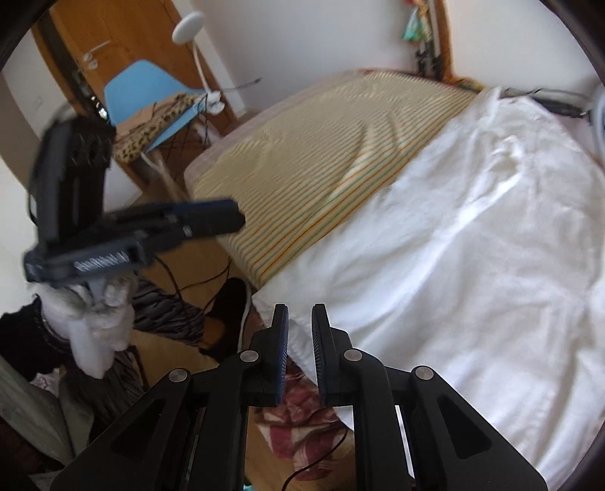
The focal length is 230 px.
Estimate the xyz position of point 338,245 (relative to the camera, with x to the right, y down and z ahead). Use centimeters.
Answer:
(3.7, -0.5, 20.7)

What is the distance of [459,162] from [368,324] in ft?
0.76

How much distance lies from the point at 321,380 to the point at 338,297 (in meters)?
0.12

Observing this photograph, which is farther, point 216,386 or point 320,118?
point 320,118

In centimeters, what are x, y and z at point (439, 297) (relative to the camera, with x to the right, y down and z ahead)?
(11.7, 3.9, 16.3)

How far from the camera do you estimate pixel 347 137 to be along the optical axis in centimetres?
33.0

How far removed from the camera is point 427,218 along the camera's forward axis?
0.20 meters

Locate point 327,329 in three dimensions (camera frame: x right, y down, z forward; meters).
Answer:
(0.013, 0.034, 0.097)

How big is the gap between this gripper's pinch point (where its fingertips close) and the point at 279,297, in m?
0.07

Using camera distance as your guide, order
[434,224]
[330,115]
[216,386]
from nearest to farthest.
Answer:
[216,386]
[434,224]
[330,115]

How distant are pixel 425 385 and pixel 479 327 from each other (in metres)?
0.13

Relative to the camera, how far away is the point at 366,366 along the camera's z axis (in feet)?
0.23

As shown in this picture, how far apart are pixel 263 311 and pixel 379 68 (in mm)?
758

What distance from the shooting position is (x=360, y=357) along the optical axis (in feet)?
0.25

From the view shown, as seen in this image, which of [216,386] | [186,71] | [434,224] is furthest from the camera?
[186,71]

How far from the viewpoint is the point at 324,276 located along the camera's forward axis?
7.80 inches

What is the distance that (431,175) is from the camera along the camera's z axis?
0.752 ft

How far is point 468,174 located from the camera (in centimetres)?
21.6

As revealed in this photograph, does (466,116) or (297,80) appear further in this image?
(297,80)

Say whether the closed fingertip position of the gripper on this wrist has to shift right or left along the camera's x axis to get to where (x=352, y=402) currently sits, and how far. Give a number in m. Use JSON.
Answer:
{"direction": "right", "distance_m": 0.018}

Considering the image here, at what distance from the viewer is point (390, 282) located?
179mm

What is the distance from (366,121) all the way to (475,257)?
0.941 feet

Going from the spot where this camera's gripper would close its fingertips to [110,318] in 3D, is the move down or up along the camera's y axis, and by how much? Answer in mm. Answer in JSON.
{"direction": "down", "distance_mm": 20}

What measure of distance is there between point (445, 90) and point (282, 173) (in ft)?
1.37

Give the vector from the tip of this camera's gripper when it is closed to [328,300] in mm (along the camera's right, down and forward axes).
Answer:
(24, 5, 59)

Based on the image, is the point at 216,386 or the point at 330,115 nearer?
the point at 216,386

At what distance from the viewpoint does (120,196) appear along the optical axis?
1.39 m
